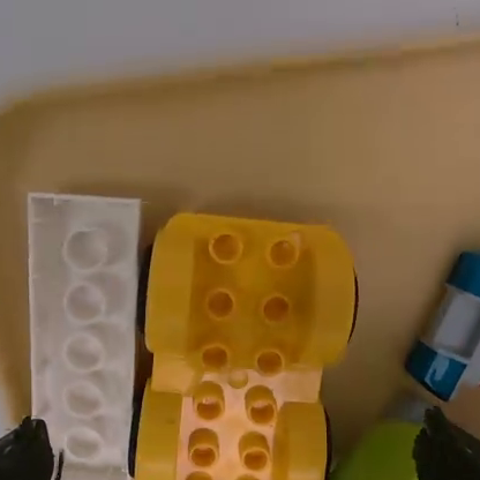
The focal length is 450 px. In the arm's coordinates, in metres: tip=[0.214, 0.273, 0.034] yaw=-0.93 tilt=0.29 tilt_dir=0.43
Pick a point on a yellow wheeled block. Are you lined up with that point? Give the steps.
Yellow wheeled block: pixel (252, 283)
Spot straight below the gripper: (219, 376)
Offset right in the picture ≈ 0.010 m
Offset up in the picture ≈ 0.028 m
Picture right, in the arm's axes = (cos(yaw), sin(yaw)) = (cos(-0.93), sin(-0.93)) = (0.598, -0.802)
Picture up, in the arm's axes = (-sin(yaw), cos(yaw)) = (0.802, 0.598)
Move = offset right * picture right + offset up * picture up = 0.010 * (0.598, -0.802) + 0.028 * (0.802, 0.598) = (0.028, 0.009) m
Target = tip + move = (0.214, 0.273) + (0.028, 0.009) = (0.242, 0.282) m
Length of the move = sqrt(0.028^2 + 0.009^2) = 0.029 m
Lined up (within 0.02 m)? 0.029 >= 0.02, so no
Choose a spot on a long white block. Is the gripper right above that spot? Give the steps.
Long white block: pixel (85, 335)
Spot straight below the gripper: (219, 376)
Offset right in the picture ≈ -0.041 m
Offset up in the picture ≈ 0.010 m
Picture right, in the arm's axes = (cos(yaw), sin(yaw)) = (cos(-0.93), sin(-0.93)) = (0.598, -0.802)
Picture up, in the arm's axes = (-sin(yaw), cos(yaw)) = (0.802, 0.598)
Move = offset right * picture right + offset up * picture up = -0.041 * (0.598, -0.802) + 0.010 * (0.802, 0.598) = (-0.016, 0.039) m
Target = tip + move = (0.214, 0.273) + (-0.016, 0.039) = (0.198, 0.312) m
Length of the move = sqrt((-0.016)^2 + 0.039^2) = 0.042 m
Lined up (within 0.02 m)? 0.042 >= 0.02, so no
